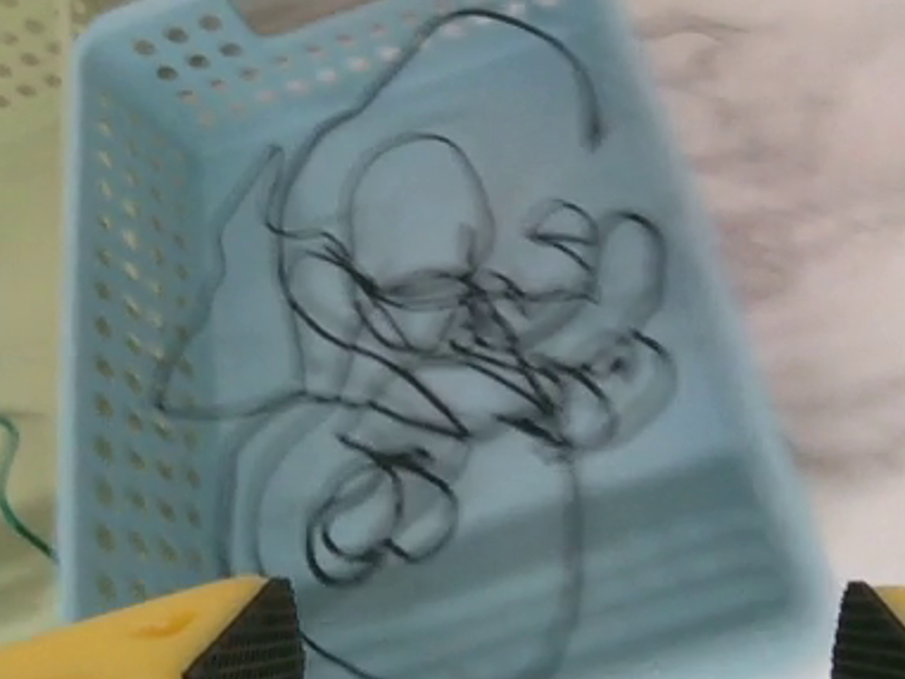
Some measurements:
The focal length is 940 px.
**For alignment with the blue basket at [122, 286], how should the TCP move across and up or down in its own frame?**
left by 16.5 cm and down by 8.4 cm

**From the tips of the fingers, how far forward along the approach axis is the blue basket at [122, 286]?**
about 23.7 cm

